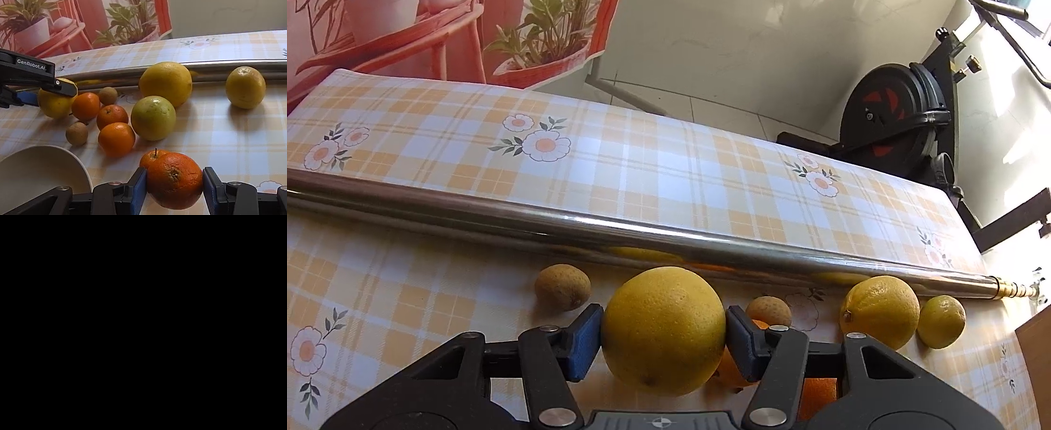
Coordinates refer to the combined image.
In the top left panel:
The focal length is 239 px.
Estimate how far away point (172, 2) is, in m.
1.269
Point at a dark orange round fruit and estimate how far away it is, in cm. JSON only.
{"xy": [174, 179], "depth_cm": 12.3}
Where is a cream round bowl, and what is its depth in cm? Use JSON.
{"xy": [24, 181], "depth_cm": 23.8}
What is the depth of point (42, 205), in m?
0.076
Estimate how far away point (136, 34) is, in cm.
108.4
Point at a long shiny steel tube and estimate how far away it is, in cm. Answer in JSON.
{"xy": [281, 70], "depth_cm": 27.8}
